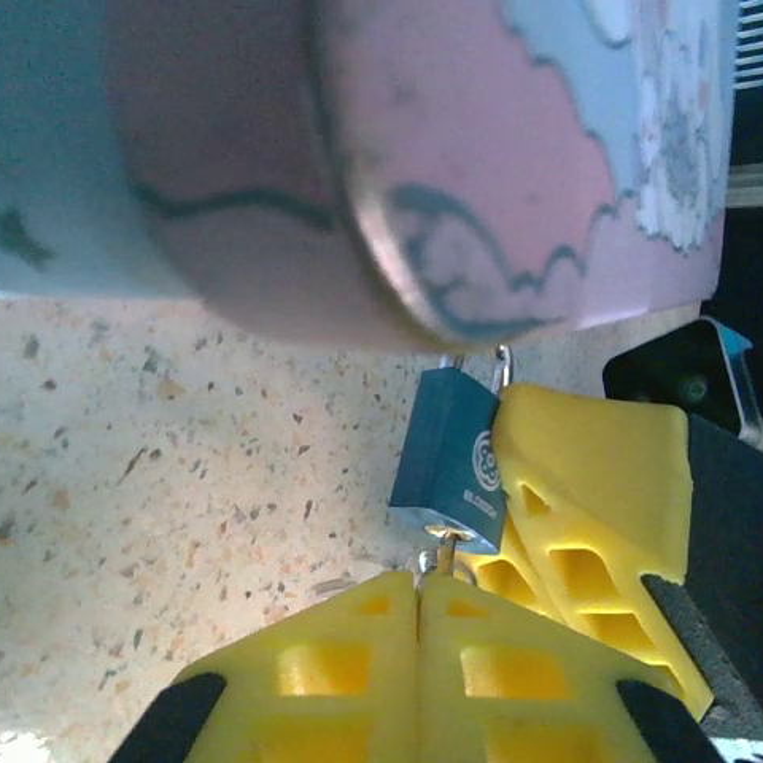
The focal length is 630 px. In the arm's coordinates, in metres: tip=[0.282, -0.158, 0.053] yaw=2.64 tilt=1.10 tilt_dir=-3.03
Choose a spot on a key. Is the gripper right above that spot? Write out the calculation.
Key: at (450, 550)
Going straight down, the gripper lands at: (207, 573)
Error right in the picture ~ 0.015 m
Error up in the picture ~ 0.006 m
Picture right, in the arm's axes = (cos(yaw), sin(yaw)) = (cos(2.64), sin(2.64)) = (-0.877, 0.481)
Picture up, in the arm's axes = (-sin(yaw), cos(yaw)) = (-0.481, -0.877)
Move = error right * picture right + error up * picture up = 0.015 * (-0.877, 0.481) + 0.006 * (-0.481, -0.877) = (-0.016, 0.002) m
Target = tip + move = (0.282, -0.158) + (-0.016, 0.002) = (0.266, -0.156) m
Length of the move = sqrt((-0.016)**2 + 0.002**2) = 0.016 m
Lined up (within 0.02 m)? 0.016 < 0.02, so yes
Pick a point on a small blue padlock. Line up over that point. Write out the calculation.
Small blue padlock: at (449, 453)
Going straight down, the gripper lands at: (207, 573)
Error right in the picture ~ 0.011 m
Error up in the picture ~ 0.023 m
Picture right, in the arm's axes = (cos(yaw), sin(yaw)) = (cos(2.64), sin(2.64)) = (-0.877, 0.481)
Picture up, in the arm's axes = (-sin(yaw), cos(yaw)) = (-0.481, -0.877)
Move = error right * picture right + error up * picture up = 0.011 * (-0.877, 0.481) + 0.023 * (-0.481, -0.877) = (-0.021, -0.015) m
Target = tip + move = (0.282, -0.158) + (-0.021, -0.015) = (0.261, -0.173) m
Length of the move = sqrt((-0.021)**2 + (-0.015)**2) = 0.026 m
Lined up before the move (within 0.02 m)? 0.026 >= 0.02, so no
